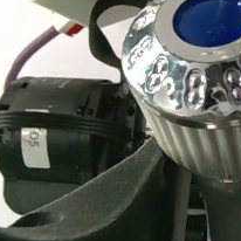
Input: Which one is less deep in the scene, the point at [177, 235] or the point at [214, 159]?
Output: the point at [214, 159]
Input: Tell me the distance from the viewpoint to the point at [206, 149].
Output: 3.9 inches
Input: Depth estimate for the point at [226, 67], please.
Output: 3.6 inches
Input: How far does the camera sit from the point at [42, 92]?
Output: 10.6 inches
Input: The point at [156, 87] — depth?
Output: 3.8 inches
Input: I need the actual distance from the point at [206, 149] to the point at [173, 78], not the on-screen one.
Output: 0.6 inches
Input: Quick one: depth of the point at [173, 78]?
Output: 3.8 inches
